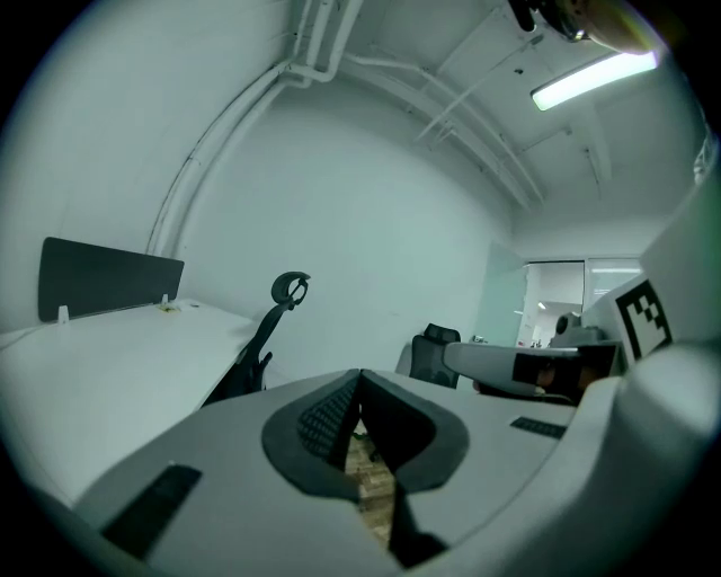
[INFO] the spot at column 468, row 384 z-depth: 1.899 m.
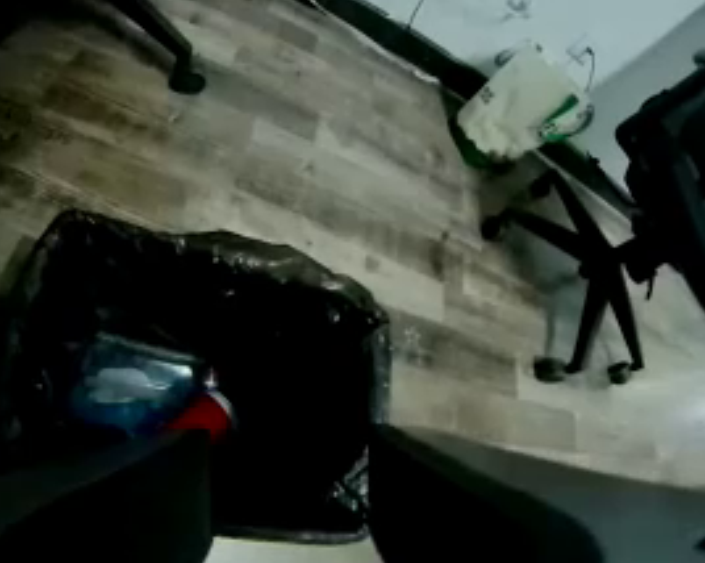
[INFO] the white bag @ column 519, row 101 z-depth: 0.922 m.
